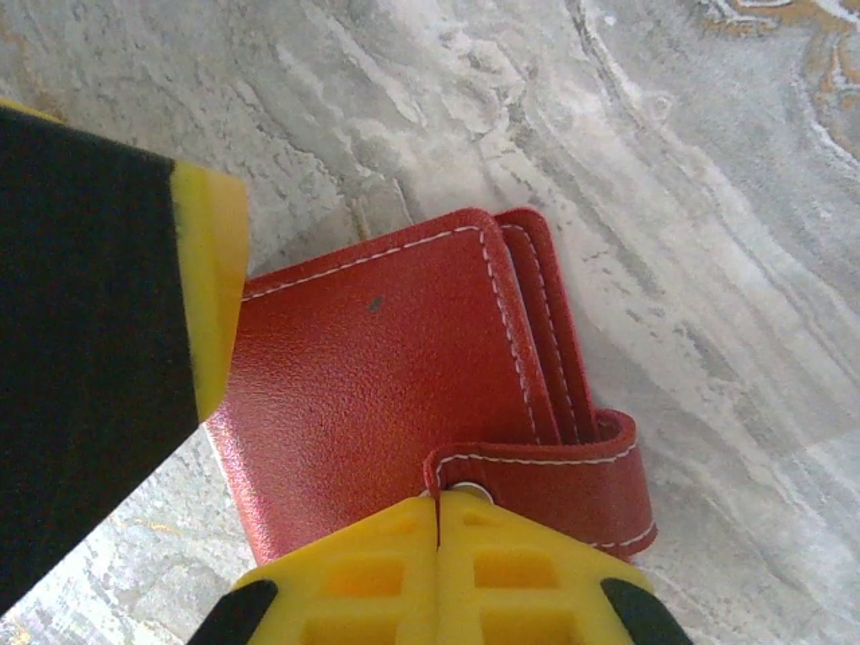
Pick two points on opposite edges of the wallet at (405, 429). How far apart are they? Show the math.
Actual size: about 7.5 cm
Edge pixels: (230, 488), (582, 371)
Size in the image = sqrt((582 - 230)^2 + (488 - 371)^2) = 371 px
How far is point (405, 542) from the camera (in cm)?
7.4
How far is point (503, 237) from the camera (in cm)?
9.1
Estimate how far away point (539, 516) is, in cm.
8.9
